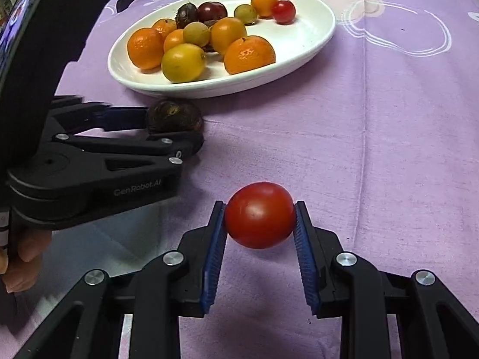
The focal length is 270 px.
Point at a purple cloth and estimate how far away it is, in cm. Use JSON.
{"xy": [421, 140], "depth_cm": 16.9}
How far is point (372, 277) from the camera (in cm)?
6.5
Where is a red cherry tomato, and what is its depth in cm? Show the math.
Pixel: (260, 212)
Edge pixels: (224, 221), (294, 209)
Size in the image = sqrt((294 - 224)^2 + (221 - 209)^2) = 71 px
Actual size: about 2.9 cm
Distance = focal length * actual size / size in the image = 270 * 2.9 / 71 = 11.0 cm
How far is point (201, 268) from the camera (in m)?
0.075
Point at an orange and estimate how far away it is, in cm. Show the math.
Pixel: (248, 53)
Edge pixels: (223, 60), (272, 46)
Size in the image = sqrt((272 - 223)^2 + (60 - 46)^2) = 51 px
Actual size: about 4.2 cm
Distance = focal length * actual size / size in the image = 270 * 4.2 / 51 = 22.2 cm
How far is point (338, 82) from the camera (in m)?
0.223
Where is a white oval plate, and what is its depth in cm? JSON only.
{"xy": [296, 43], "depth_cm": 26.7}
